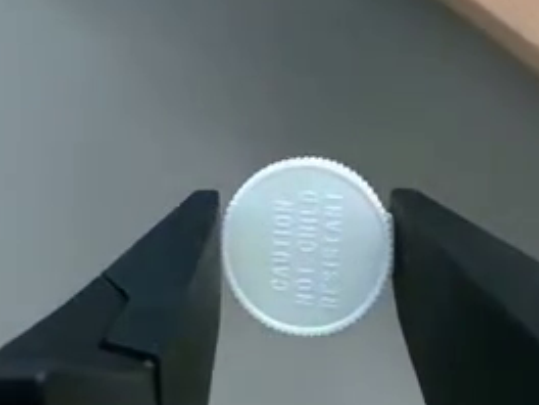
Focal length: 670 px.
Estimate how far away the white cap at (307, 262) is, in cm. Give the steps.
True size ≈ 2.5 cm
Opposite edges: (307, 158), (307, 336)
Size in the image = 336 - 158 = 178 px
Distance from the camera = focal length * true size / size in the image = 670 * 2.5 / 178 = 9.4 cm
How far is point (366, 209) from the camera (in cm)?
9.5
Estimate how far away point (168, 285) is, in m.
0.07
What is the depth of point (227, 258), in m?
0.10
